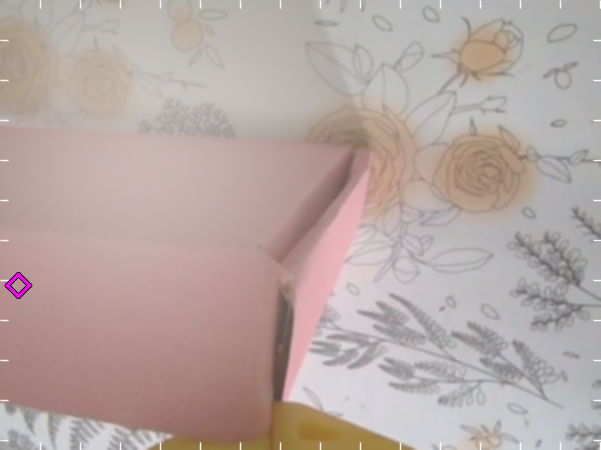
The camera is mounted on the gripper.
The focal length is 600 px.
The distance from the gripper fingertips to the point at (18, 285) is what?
4.5 cm
